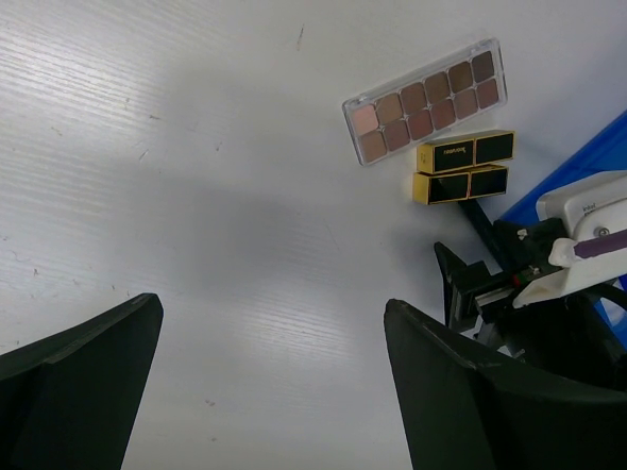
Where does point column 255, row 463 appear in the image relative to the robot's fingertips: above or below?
below
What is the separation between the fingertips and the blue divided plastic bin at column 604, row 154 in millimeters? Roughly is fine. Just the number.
366
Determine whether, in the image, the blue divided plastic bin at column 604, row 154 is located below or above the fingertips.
above
